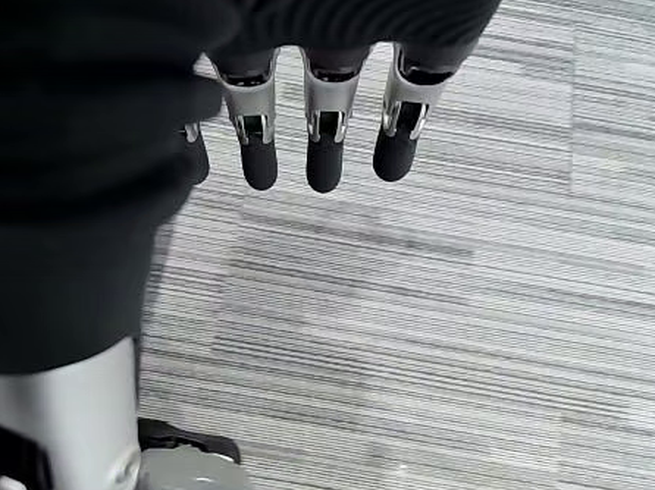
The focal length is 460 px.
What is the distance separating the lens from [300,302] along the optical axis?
60.0 cm

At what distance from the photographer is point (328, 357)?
1.909ft

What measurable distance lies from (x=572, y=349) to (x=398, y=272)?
24.3 centimetres

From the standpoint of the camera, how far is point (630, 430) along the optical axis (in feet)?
1.944

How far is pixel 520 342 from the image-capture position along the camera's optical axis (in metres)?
0.614

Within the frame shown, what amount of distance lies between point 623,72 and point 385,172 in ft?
2.406

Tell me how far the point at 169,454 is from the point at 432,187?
50.2 cm

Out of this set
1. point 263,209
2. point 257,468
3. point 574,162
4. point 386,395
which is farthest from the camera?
point 574,162

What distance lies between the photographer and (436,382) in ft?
1.924

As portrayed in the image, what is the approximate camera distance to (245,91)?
0.140 meters

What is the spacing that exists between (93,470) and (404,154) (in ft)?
0.514

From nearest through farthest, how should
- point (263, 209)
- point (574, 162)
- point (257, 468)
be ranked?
point (257, 468) < point (263, 209) < point (574, 162)

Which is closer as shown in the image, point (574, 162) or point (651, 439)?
point (651, 439)

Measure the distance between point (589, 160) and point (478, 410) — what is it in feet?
1.289

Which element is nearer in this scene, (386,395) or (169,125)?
(169,125)

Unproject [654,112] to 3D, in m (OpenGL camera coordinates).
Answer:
(0.476, 0.191, -0.743)

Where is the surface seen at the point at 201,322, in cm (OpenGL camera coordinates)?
(-16.2, -9.9, -57.9)

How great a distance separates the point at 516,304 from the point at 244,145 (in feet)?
1.800

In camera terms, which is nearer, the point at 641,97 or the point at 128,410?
the point at 128,410

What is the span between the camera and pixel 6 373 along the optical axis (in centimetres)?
5.9

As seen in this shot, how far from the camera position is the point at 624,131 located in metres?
0.728

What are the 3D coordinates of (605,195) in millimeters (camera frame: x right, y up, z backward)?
(387, 66, -693)

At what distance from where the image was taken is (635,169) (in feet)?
2.331
